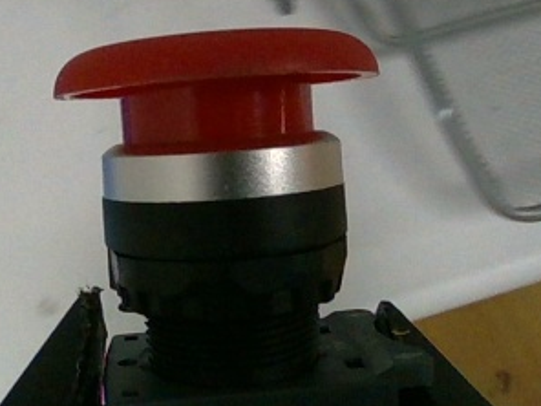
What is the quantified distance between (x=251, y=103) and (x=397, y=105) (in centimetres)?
33.8

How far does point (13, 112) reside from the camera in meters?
0.39

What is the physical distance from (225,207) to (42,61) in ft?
1.20

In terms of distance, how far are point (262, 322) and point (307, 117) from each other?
0.92 inches

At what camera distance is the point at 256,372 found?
0.08m

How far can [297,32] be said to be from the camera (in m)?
0.08

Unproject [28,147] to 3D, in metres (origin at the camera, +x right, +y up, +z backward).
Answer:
(-0.132, 0.030, -0.384)

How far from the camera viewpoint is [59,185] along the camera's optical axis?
0.38m

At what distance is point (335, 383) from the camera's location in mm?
80

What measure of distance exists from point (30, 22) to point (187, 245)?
387 mm

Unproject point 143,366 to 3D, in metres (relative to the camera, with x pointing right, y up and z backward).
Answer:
(-0.015, -0.019, -0.083)

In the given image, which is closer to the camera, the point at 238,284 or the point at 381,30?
the point at 238,284

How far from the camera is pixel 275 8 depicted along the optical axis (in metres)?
0.43

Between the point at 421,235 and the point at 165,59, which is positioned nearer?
the point at 165,59

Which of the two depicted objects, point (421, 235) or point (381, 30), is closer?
point (421, 235)

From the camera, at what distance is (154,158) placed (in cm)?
7.7

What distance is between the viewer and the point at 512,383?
43.48 inches

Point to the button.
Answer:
[218, 154]
